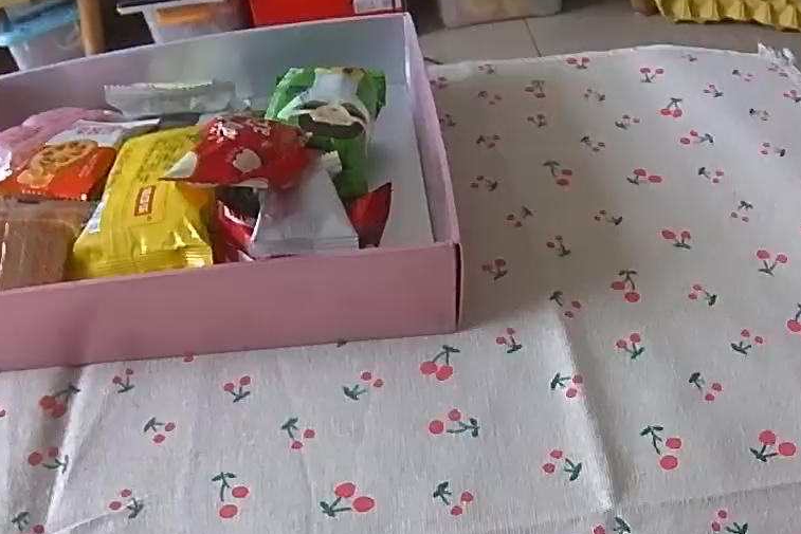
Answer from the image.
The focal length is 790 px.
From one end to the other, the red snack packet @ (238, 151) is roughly 1.7in.
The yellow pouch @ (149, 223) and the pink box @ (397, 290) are 3.8in apart.
